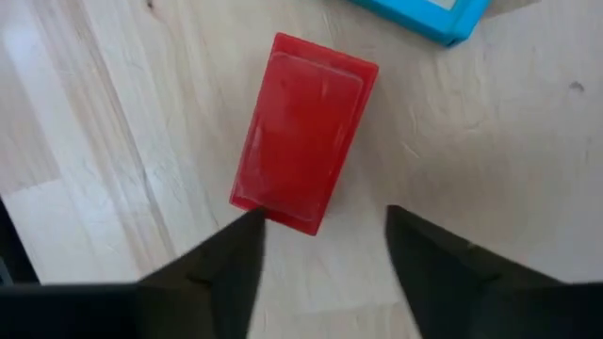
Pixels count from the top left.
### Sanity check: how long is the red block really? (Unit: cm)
Roughly 5.9 centimetres

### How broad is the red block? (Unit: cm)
Roughly 3.4 centimetres

